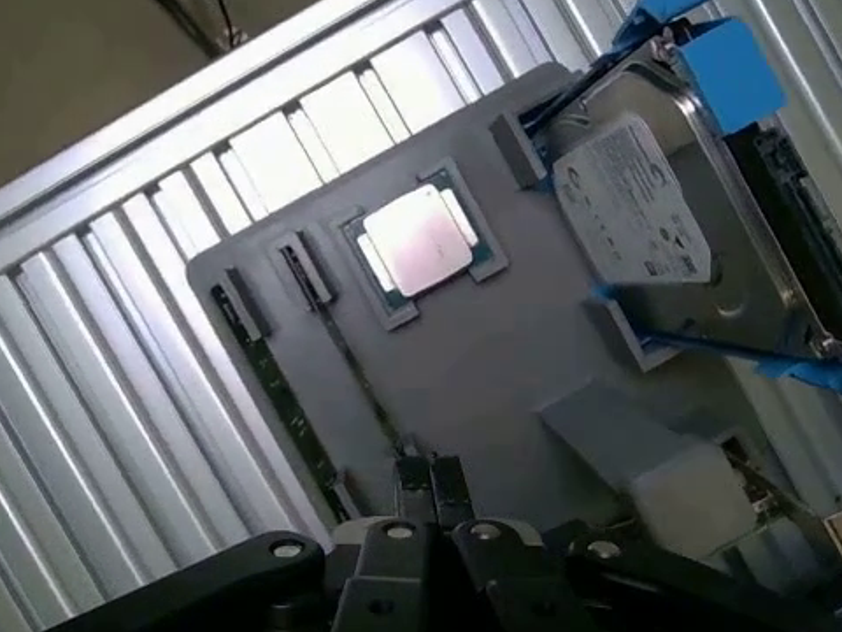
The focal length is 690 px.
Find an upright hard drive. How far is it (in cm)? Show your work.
Position in the image: (648, 199)
Edge pixels: (617, 66), (770, 352)
Size in pixels = √((770 − 617)² + (352 − 66)²) = 324 px
Actual size ≈ 9.7 cm
Depth = focal length × actual size ÷ size in pixels = 690 × 9.7 ÷ 324 = 20.7 cm
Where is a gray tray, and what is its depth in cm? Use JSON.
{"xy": [516, 383], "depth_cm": 32.8}
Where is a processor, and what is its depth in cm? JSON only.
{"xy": [418, 239], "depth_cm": 31.4}
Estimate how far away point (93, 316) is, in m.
0.34
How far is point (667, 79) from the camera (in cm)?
18.7
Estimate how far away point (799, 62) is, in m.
0.33
